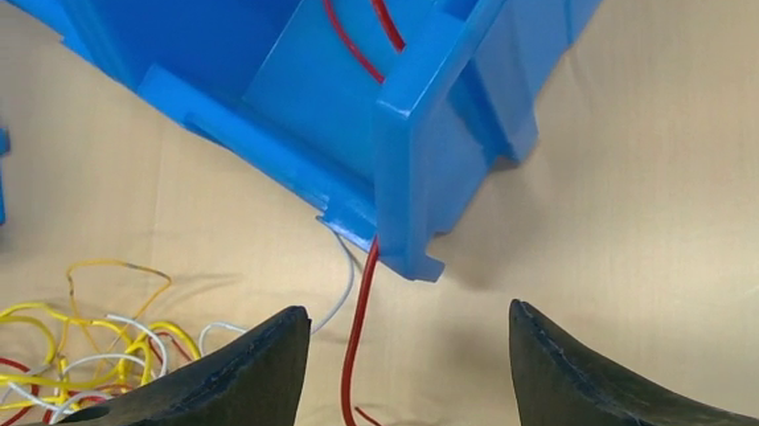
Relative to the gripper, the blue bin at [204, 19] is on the left.
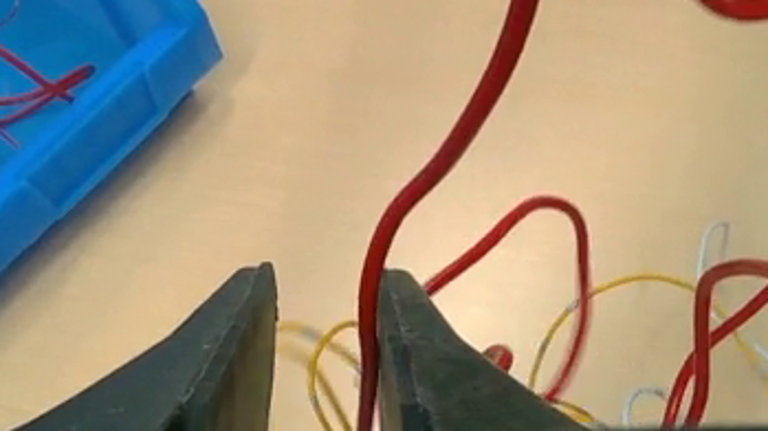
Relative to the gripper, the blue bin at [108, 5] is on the left.
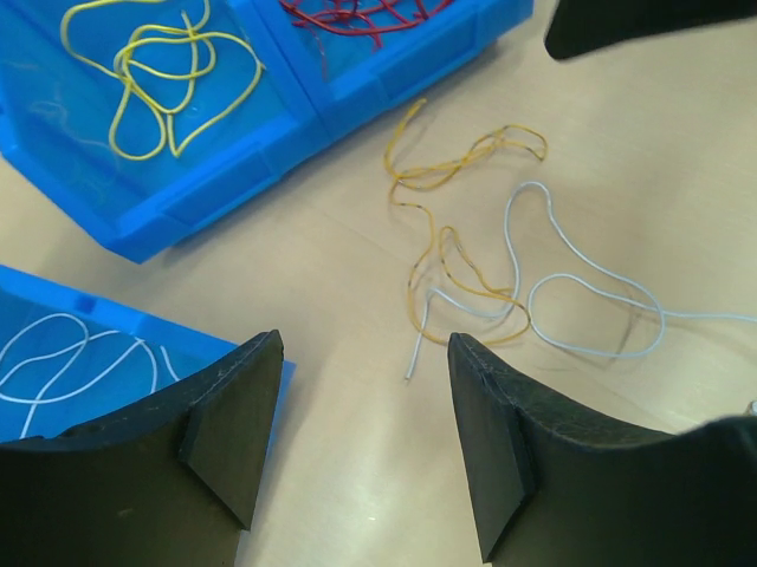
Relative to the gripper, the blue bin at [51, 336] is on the left.
